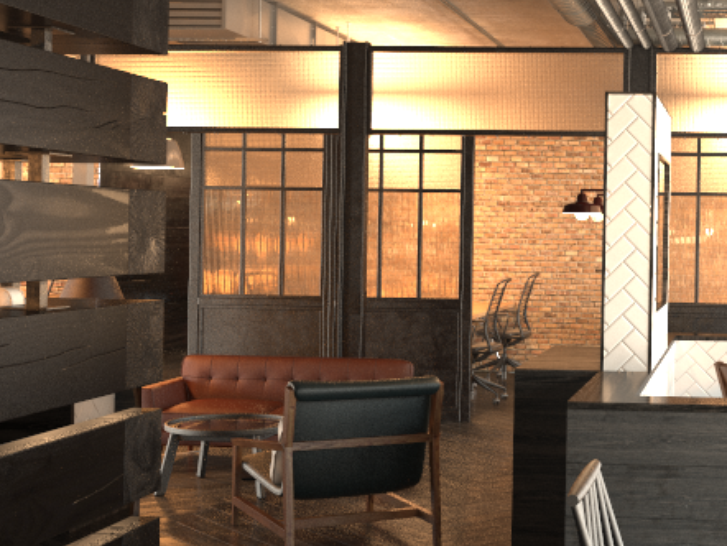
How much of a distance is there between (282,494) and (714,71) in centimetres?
443

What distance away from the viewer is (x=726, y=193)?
998 cm

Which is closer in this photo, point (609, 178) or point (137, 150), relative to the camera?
point (137, 150)

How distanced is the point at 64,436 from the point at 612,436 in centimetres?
190

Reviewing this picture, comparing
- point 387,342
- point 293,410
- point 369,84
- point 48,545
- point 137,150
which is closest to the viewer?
point 48,545

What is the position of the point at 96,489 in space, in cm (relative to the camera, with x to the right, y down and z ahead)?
(-82, 69, 468)

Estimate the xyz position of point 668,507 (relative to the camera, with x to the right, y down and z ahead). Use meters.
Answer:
(1.14, 0.88, 5.02)

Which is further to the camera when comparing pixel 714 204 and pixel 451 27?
pixel 451 27

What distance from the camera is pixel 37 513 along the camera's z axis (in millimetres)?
4325

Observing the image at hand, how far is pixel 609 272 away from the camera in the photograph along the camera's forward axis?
6210 millimetres

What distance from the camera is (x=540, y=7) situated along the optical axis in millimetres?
9887

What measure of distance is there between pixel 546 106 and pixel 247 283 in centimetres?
298

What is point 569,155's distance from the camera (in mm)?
14006

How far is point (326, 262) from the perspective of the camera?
10825 millimetres

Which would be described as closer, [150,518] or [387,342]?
[150,518]

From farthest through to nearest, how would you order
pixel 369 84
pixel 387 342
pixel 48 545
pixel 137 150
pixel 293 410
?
pixel 387 342
pixel 369 84
pixel 293 410
pixel 137 150
pixel 48 545

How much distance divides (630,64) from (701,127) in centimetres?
65

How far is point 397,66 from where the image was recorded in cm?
958

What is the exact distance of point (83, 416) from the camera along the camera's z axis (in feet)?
15.4

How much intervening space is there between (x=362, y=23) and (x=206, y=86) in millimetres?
1720

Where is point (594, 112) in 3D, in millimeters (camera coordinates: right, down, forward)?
(1570, -1095, 9209)

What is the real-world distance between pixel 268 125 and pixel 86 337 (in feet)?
17.7

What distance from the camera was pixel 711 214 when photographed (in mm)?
10025
